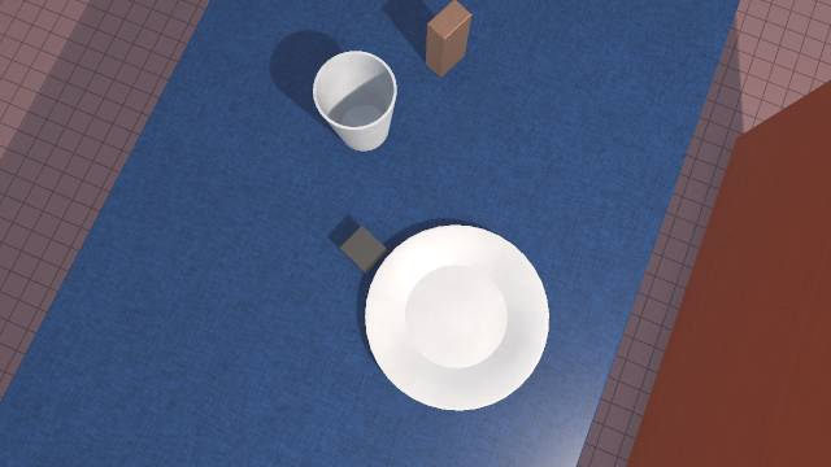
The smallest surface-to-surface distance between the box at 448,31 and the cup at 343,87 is 69 mm.
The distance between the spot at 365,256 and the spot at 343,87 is 194 mm.
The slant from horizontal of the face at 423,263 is 21 degrees.
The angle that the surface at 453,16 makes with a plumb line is 90 degrees.
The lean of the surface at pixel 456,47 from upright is 0 degrees.
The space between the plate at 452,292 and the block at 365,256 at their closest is 7 mm.
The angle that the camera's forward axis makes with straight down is 10 degrees.
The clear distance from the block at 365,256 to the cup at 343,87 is 93 mm.
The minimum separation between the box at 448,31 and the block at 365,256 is 212 mm.
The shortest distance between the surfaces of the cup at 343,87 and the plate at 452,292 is 117 mm.
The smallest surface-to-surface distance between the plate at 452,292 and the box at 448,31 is 189 mm.
